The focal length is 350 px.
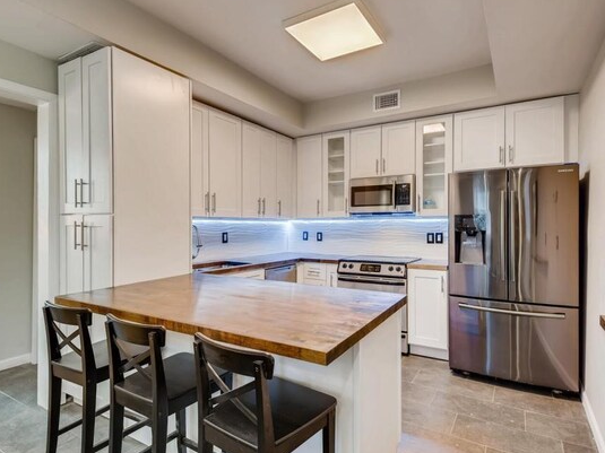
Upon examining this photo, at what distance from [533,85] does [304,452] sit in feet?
9.83

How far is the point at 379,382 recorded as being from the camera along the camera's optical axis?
58.8 inches

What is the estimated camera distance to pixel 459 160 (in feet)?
10.9

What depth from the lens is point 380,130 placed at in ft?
12.3

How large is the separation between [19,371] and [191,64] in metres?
3.01

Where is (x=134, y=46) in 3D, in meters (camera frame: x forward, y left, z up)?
(2.24, 1.05, 1.13)

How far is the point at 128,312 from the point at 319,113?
3.03m

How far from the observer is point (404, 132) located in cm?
362

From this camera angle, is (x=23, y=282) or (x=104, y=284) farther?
(x=23, y=282)

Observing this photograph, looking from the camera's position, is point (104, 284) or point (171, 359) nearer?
point (171, 359)

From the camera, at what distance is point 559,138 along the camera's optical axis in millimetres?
2870

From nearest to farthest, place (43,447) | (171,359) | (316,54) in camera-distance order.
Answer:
(171,359)
(43,447)
(316,54)

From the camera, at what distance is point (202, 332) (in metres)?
1.29

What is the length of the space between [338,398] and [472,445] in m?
1.17

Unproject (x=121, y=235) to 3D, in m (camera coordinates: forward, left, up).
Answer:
(2.19, 1.11, -0.06)

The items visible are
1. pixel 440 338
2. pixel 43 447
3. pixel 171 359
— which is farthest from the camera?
pixel 440 338

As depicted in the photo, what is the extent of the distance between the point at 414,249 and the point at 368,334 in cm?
273

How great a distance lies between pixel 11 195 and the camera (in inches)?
129

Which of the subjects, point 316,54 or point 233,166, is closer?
point 316,54

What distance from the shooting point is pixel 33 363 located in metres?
3.30

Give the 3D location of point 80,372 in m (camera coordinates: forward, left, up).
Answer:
(1.50, 0.93, -0.62)

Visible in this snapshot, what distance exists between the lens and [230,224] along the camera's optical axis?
157 inches

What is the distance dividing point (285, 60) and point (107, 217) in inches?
73.7
